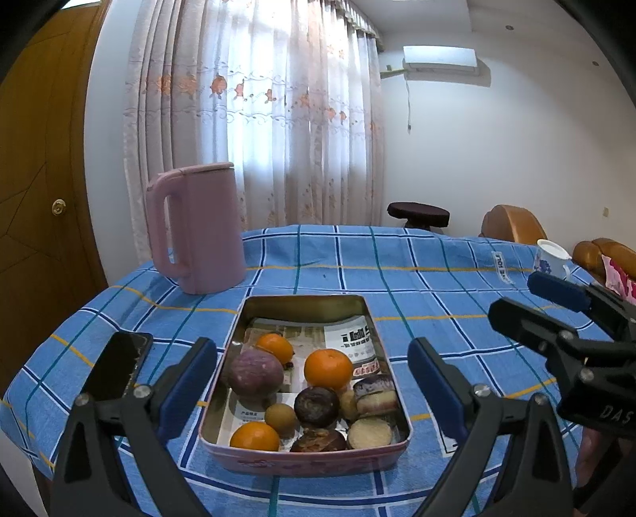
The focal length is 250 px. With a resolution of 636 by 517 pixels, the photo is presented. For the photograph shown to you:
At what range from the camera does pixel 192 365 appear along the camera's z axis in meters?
0.08

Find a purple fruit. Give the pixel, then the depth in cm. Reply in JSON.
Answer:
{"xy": [257, 372], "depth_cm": 18.9}

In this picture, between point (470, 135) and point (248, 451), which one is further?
point (470, 135)

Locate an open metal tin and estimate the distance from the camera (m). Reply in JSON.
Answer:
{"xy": [302, 302], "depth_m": 0.306}

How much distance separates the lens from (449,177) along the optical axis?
212.4 cm

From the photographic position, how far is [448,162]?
2.07 metres

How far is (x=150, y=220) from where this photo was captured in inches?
11.23

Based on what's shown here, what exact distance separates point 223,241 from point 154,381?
251 mm

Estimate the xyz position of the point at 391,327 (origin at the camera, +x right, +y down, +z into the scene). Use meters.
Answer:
(0.109, 0.075, 0.309)

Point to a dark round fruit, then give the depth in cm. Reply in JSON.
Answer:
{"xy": [317, 406], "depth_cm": 17.6}

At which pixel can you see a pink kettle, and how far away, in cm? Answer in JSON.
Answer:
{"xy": [199, 227], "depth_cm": 35.3}

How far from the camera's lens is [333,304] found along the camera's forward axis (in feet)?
1.00

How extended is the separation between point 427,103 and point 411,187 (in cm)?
100.2

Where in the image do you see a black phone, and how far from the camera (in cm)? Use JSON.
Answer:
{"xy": [115, 368], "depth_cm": 20.7}

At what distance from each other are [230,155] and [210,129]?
0.17 meters

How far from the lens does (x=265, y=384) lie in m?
0.19

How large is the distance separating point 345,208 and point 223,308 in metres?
1.81

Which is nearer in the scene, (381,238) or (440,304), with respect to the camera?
(440,304)

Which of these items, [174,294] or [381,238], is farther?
[381,238]

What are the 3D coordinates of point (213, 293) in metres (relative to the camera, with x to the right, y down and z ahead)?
(-0.168, 0.037, 0.394)

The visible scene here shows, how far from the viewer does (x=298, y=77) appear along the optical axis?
3.737ft

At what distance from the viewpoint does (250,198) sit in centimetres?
125.2
